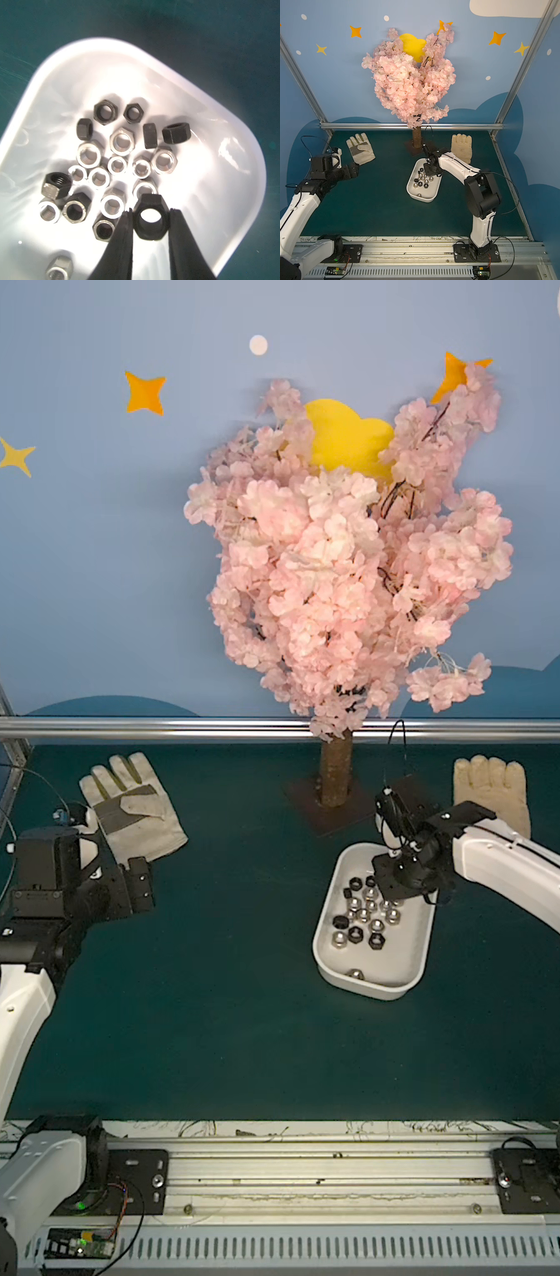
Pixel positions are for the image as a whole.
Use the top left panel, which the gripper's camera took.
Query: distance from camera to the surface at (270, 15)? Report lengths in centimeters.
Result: ~14.8cm
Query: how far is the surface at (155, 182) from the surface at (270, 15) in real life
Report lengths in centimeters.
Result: ~19.3cm
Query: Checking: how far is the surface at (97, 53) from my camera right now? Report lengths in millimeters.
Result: ~99mm
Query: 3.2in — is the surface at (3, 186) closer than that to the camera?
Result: No
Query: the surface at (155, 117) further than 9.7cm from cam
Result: Yes
